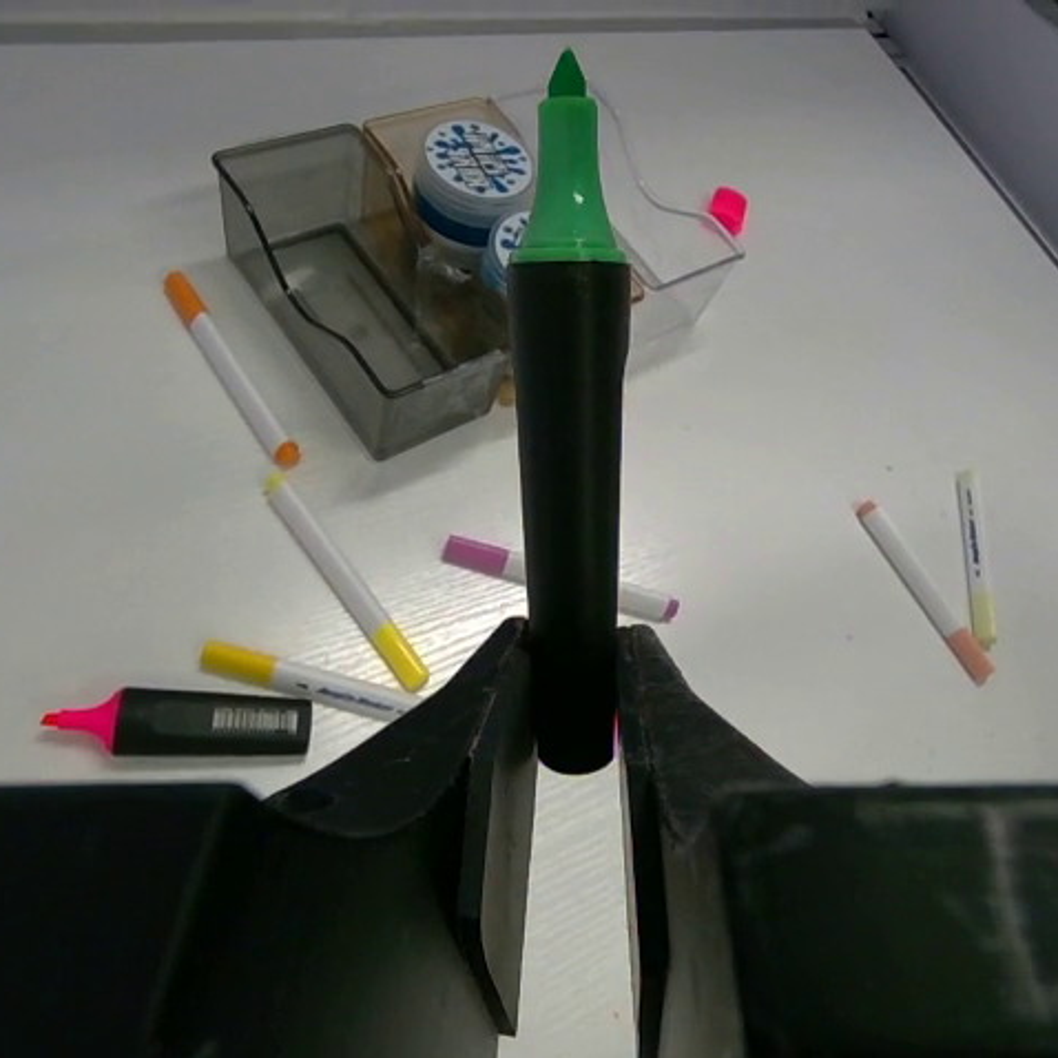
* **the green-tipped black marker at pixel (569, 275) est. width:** 13 millimeters
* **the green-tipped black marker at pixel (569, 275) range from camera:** 105 millimeters
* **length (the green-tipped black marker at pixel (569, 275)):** 102 millimeters
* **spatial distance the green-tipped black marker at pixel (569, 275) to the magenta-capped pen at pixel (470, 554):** 331 millimeters
